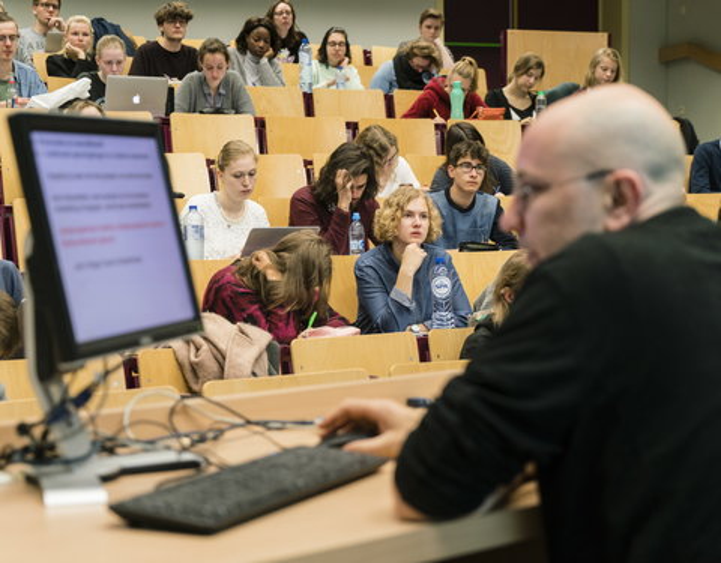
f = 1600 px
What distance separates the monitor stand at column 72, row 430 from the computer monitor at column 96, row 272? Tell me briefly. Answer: Best guess: 0.21 meters.
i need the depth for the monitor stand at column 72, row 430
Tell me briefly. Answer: 2.05 meters or so.
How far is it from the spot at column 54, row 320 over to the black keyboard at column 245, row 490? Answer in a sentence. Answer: I'd say 0.32 meters.
